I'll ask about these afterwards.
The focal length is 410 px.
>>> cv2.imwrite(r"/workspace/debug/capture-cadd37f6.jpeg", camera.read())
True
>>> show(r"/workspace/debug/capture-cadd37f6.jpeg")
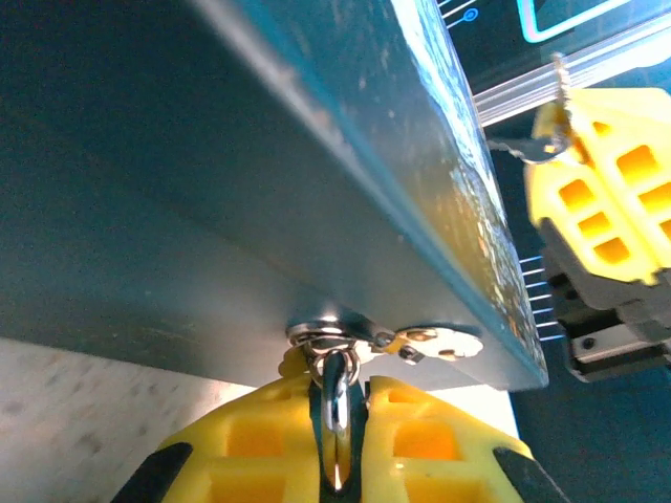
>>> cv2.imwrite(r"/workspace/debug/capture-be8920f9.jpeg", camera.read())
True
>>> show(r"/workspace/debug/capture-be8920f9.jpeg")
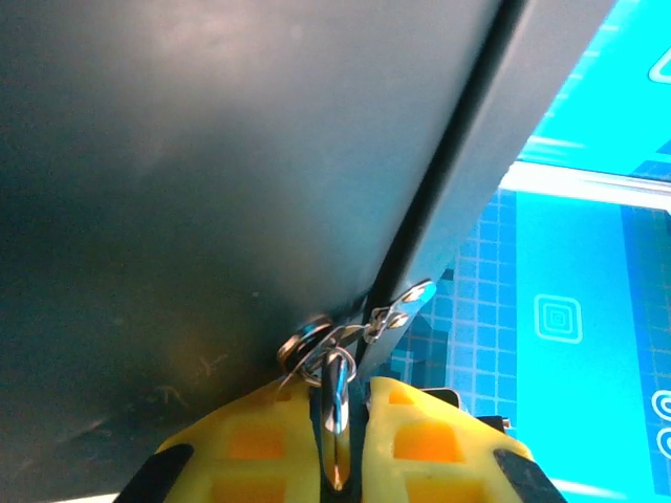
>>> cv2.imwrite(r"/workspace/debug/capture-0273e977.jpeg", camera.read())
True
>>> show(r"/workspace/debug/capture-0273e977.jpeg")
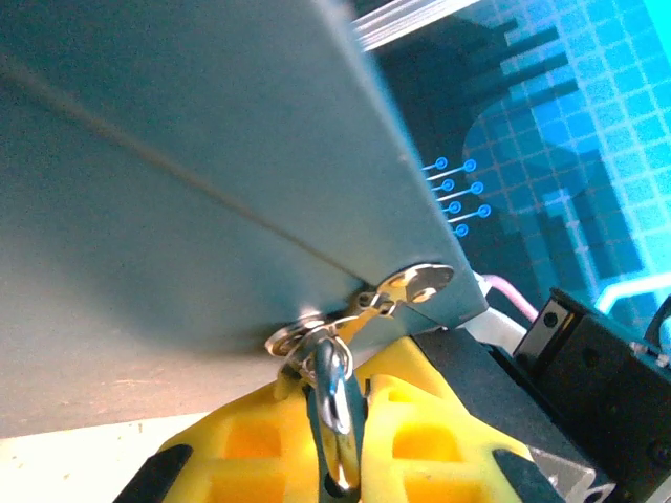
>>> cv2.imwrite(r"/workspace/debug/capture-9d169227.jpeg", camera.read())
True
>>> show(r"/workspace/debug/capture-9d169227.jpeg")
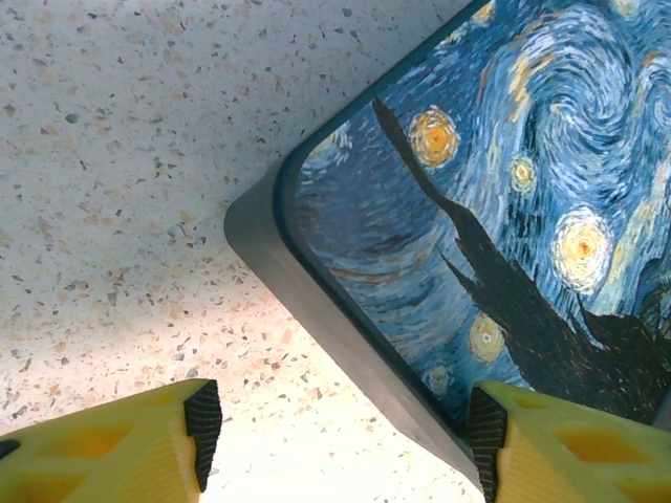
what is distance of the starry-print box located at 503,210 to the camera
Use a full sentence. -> The z-distance from the camera to the starry-print box located at 503,210 is 0.096 meters.
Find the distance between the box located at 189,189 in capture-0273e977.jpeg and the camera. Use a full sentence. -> The box located at 189,189 in capture-0273e977.jpeg is at a depth of 0.038 meters.
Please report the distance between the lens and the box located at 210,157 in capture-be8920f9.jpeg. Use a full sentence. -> From the lens, the box located at 210,157 in capture-be8920f9.jpeg is about 0.037 meters away.
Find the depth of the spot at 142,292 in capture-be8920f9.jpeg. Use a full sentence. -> The spot at 142,292 in capture-be8920f9.jpeg appears at a camera distance of 0.044 meters.
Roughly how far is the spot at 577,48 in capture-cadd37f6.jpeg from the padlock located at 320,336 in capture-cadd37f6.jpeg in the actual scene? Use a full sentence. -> The distance separating the spot at 577,48 in capture-cadd37f6.jpeg and the padlock located at 320,336 in capture-cadd37f6.jpeg is roughly 0.687 meters.
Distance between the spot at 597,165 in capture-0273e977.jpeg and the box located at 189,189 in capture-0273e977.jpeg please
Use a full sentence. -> In the real scene, the spot at 597,165 in capture-0273e977.jpeg and the box located at 189,189 in capture-0273e977.jpeg are separated by 0.654 meters, point to point.
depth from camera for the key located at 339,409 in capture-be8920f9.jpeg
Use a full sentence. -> From the lens, the key located at 339,409 in capture-be8920f9.jpeg is about 0.069 meters away.
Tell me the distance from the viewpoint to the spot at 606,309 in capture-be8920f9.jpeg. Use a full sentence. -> The z-distance from the camera to the spot at 606,309 in capture-be8920f9.jpeg is 0.673 meters.
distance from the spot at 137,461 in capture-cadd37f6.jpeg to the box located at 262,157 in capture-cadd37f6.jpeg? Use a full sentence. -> A string stretched from the spot at 137,461 in capture-cadd37f6.jpeg to the box located at 262,157 in capture-cadd37f6.jpeg would measure 0.078 meters.
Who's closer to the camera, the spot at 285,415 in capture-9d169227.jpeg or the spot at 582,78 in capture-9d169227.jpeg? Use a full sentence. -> Of the spot at 285,415 in capture-9d169227.jpeg and the spot at 582,78 in capture-9d169227.jpeg, nearest the camera position is the spot at 582,78 in capture-9d169227.jpeg.
